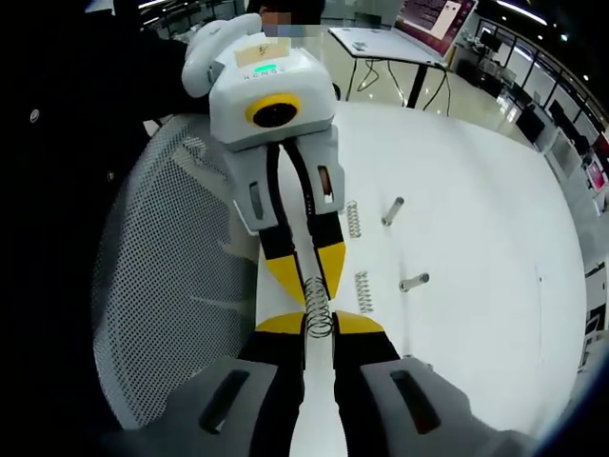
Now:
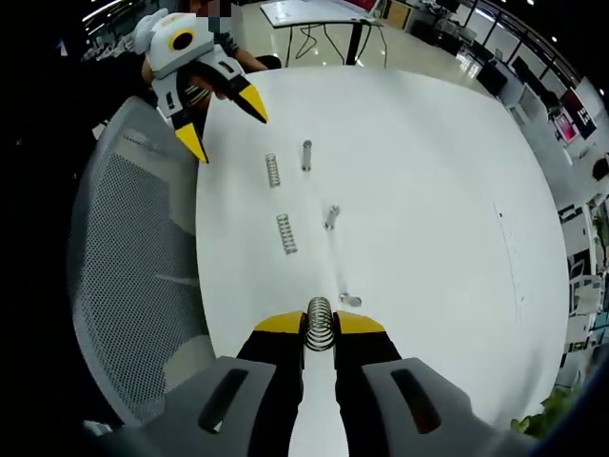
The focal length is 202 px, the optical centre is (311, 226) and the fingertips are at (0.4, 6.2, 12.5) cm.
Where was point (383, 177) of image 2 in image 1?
[455, 241]
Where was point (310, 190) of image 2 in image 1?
[390, 248]
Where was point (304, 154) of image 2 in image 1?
[392, 210]
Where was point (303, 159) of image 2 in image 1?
[386, 212]
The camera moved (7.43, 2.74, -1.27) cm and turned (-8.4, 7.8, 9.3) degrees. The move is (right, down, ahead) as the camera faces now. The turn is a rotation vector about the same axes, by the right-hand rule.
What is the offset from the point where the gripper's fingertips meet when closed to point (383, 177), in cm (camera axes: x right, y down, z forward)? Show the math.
Same point in image 1: (455, 241)
Lens distortion: too large to triangulate
Estimated depth ≈ 30.3 cm
Right of the camera ≈ 11.4 cm
Down from the camera ≈ -7.9 cm
Offset = (right, down, depth) - fingertips = (11.4, -7.9, 30.3) - (0.4, 6.2, 12.5) = (11.0, -14.1, 17.8) cm
If I closed now, would that point be between the fingertips? no
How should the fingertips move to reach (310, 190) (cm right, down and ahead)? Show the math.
Same point in image 1: (390, 248)
Lens distortion: too large to triangulate
Estimated depth ≈ 28.9 cm
Right of the camera = (x - centre x) × depth / focal length = (310 - 311) × 28.9 / 202 = -0.1 cm
Down from the camera = (y - centre y) × depth / focal length = (190 - 226) × 28.9 / 202 = -5.2 cm
Offset = (right, down, depth) - fingertips = (-0.1, -5.2, 28.9) - (0.4, 6.2, 12.5) = (-0.5, -11.4, 16.4) cm
If I closed now, would that point be between the fingertips? no
